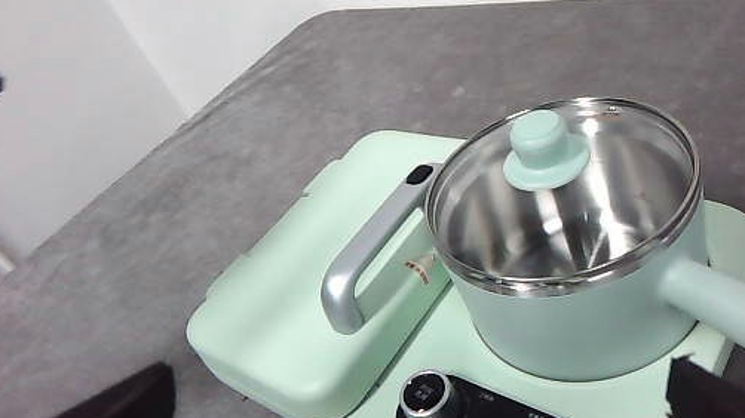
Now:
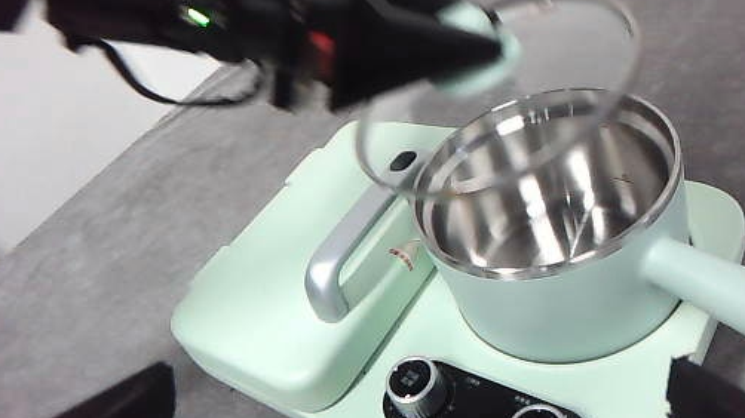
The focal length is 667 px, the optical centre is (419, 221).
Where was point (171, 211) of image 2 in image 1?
[188, 218]
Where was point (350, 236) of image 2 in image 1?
[367, 249]
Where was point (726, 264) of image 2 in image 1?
[744, 287]
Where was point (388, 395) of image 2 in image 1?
[401, 408]
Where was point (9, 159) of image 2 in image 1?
[29, 163]
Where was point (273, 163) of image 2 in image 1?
[290, 173]
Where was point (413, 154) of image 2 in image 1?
[429, 168]
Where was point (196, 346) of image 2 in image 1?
[211, 354]
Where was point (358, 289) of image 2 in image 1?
[373, 301]
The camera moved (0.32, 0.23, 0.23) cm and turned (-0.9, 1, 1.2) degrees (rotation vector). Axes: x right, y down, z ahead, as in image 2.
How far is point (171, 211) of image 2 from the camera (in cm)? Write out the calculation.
In image 1: (188, 218)
Lens distortion: small
Corrected for the turn = (188, 218) rotated by (0.9, -1, -1.2) degrees = (175, 212)
Shift in x = 175 - 171 = 4 px, too small to triangulate
Depth by eye: about 78.4 cm
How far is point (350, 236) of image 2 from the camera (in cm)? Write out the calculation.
In image 1: (367, 249)
Lens distortion: small
Corrected for the turn = (367, 249) rotated by (0.9, -1, -1.2) degrees = (356, 240)
Shift in x = 356 - 350 = 6 px, too small to triangulate
Depth by eye: about 43.6 cm
